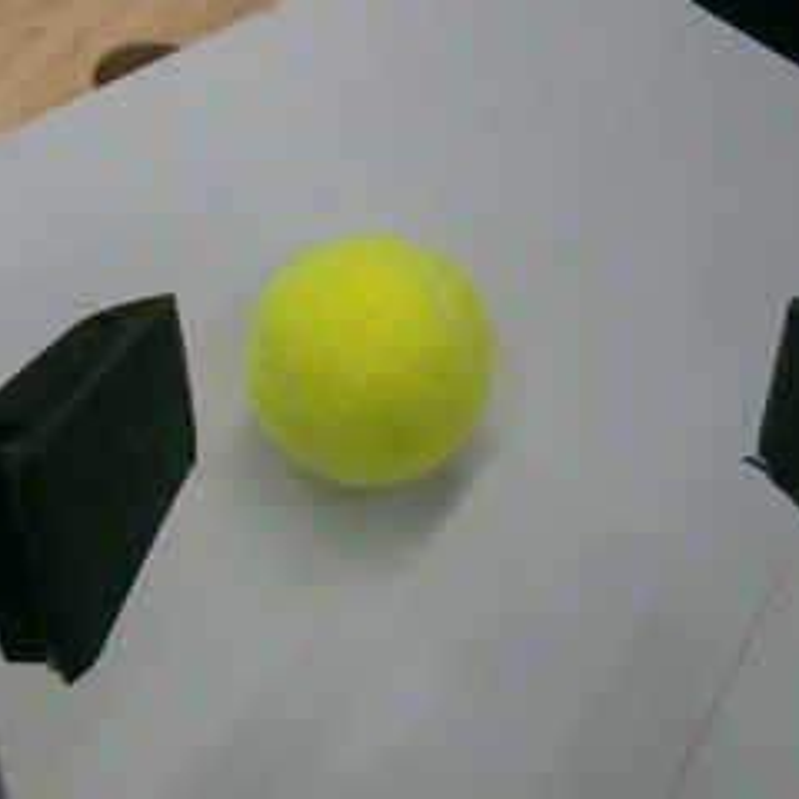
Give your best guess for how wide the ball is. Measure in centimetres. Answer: About 6.2 centimetres.
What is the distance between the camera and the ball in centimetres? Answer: About 16.7 centimetres.
